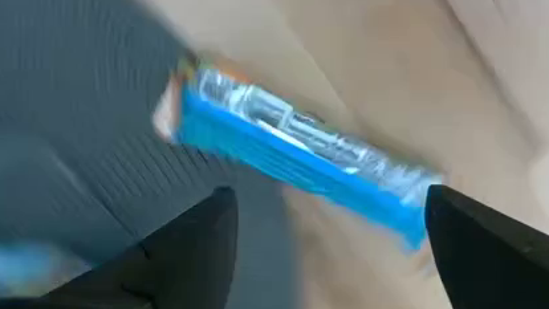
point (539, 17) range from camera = 14.8 cm
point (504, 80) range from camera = 15.8 cm
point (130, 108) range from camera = 19.1 cm
